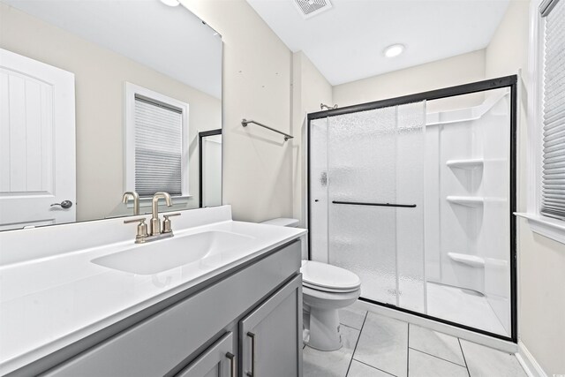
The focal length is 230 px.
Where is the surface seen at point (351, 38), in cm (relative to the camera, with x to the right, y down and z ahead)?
(60, -131, 203)

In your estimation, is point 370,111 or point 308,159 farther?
point 308,159

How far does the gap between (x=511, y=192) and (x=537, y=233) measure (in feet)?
1.08

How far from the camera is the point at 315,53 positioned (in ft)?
7.40

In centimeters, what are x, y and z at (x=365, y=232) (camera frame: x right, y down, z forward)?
(69, 37, 195)

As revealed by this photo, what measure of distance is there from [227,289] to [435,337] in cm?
166

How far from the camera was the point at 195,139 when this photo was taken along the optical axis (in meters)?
1.25

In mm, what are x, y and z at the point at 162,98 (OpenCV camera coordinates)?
(-564, -425, 1098)

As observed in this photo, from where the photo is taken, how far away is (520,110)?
141cm

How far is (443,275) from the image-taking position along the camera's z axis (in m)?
2.32

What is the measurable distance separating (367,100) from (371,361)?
2.54 meters

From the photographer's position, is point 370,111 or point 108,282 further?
point 370,111

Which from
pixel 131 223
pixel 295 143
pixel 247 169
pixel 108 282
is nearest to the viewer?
pixel 108 282

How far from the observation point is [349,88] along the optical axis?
2857 millimetres

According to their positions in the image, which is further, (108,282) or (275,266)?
(275,266)

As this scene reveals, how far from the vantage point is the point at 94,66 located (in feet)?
2.83

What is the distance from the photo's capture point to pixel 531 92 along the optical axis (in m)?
1.28

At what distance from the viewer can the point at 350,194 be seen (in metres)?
2.03

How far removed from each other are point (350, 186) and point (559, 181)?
1.17m

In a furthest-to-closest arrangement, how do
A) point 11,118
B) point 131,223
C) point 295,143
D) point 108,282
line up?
point 295,143 > point 131,223 > point 11,118 > point 108,282

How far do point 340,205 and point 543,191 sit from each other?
1217 millimetres

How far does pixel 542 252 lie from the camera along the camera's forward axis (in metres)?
1.18

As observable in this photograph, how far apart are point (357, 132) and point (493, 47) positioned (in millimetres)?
1343
